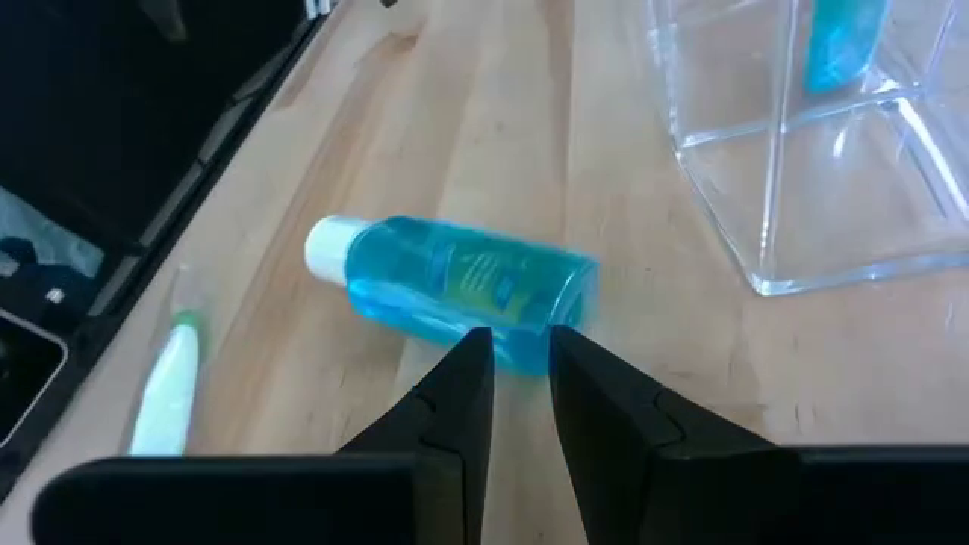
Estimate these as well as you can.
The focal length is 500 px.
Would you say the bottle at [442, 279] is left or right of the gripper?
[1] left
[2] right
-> 1
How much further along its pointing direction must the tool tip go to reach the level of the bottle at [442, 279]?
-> 1.7 centimeters
